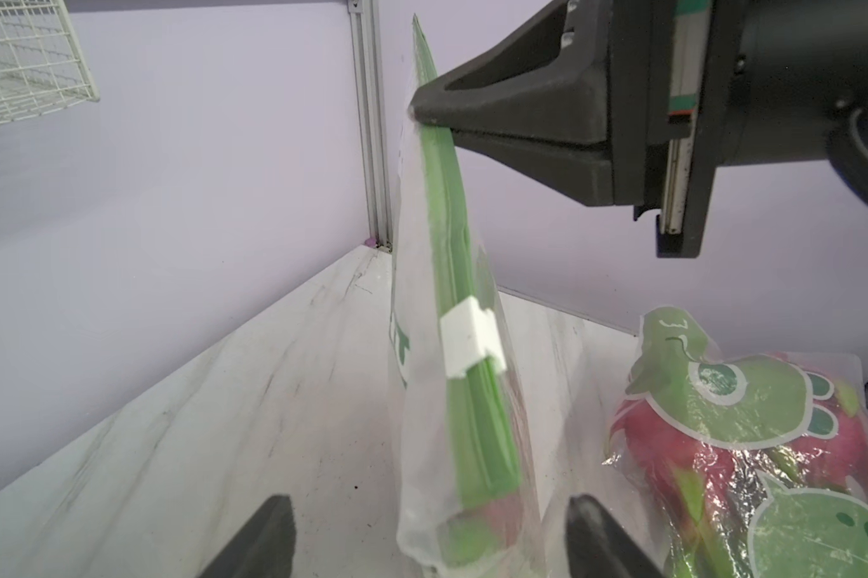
fingertips → the bag @ x=745, y=440 = 34.0 cm
